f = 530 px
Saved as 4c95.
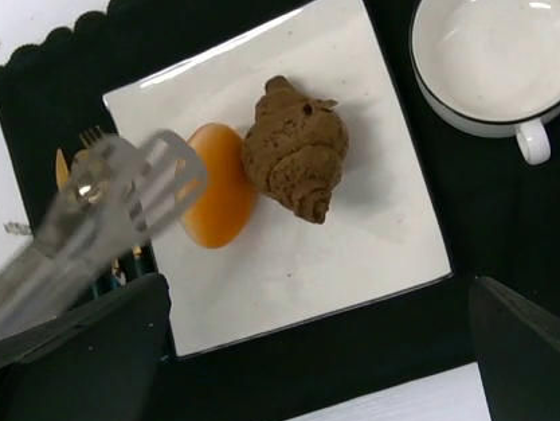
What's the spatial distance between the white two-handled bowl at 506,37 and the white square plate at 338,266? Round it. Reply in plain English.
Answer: Close to 0.18 m.
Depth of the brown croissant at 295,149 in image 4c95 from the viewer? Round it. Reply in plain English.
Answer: Roughly 0.32 m from the viewpoint.
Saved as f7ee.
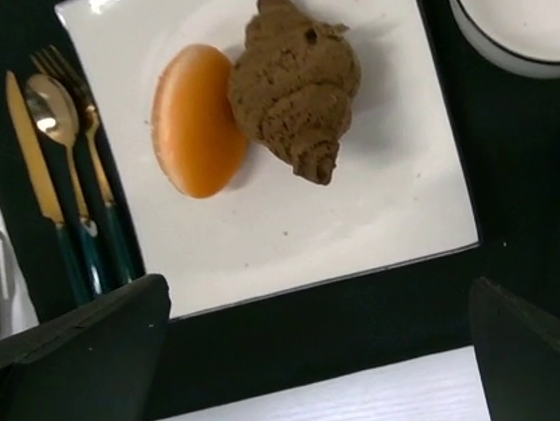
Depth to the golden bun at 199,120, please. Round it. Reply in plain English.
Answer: I'd estimate 0.29 m.
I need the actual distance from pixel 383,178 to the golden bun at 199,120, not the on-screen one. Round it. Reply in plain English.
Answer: approx 0.11 m
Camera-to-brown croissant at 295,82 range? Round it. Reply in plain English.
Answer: Its depth is about 0.26 m.
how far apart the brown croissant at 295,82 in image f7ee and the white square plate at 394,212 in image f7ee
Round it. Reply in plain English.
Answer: I'd say 0.09 m.
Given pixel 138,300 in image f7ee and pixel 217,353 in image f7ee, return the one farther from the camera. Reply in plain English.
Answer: Pixel 217,353 in image f7ee.
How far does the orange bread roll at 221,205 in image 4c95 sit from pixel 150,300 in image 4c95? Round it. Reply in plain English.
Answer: It comes to 0.22 m.
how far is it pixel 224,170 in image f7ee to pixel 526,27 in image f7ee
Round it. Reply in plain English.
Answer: About 0.18 m apart.
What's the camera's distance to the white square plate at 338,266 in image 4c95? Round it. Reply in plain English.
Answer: Looks like 0.36 m.
